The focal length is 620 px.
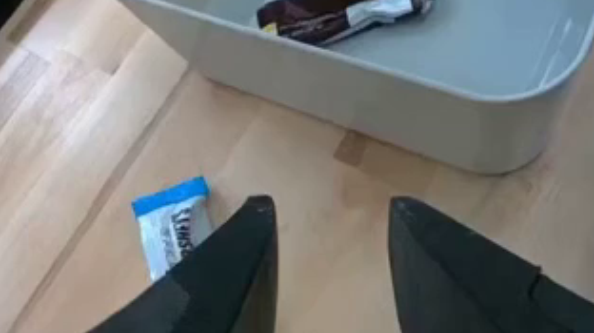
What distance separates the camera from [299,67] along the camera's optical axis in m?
0.217

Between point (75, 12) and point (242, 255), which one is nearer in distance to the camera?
point (242, 255)

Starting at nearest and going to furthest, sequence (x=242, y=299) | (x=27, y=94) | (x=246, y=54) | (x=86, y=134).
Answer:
(x=242, y=299), (x=246, y=54), (x=86, y=134), (x=27, y=94)

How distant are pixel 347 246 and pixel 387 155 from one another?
4.2 cm

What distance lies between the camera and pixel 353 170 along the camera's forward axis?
0.264 m

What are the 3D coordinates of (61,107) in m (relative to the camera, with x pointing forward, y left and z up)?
(0.322, 0.125, 0.031)

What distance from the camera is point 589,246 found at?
0.750 feet

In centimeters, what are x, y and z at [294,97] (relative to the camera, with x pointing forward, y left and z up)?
(26.1, 0.1, 2.9)

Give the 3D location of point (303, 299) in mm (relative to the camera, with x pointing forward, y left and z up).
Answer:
(250, -2, -52)

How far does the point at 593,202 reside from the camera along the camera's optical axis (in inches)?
9.20

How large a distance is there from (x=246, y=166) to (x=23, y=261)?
117mm

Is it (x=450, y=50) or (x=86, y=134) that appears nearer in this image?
(x=450, y=50)

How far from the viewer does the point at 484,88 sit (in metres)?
0.258

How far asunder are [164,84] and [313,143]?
0.288ft

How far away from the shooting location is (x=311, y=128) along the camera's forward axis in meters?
0.277

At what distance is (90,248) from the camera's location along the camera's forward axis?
285 millimetres

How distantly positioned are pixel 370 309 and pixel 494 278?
6.73 inches

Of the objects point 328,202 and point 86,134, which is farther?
point 86,134

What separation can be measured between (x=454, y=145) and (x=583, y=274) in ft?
0.211

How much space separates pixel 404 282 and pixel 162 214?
180 millimetres

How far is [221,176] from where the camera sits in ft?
0.921

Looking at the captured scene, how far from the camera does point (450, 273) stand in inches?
3.07

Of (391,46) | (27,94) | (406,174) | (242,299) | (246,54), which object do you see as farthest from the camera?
(27,94)
